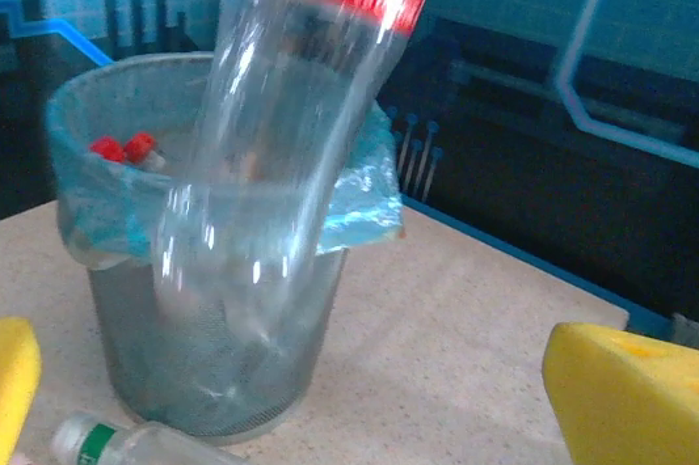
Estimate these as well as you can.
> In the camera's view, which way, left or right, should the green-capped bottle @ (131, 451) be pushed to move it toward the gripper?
right
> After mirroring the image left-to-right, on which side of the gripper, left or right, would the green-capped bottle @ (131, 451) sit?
right
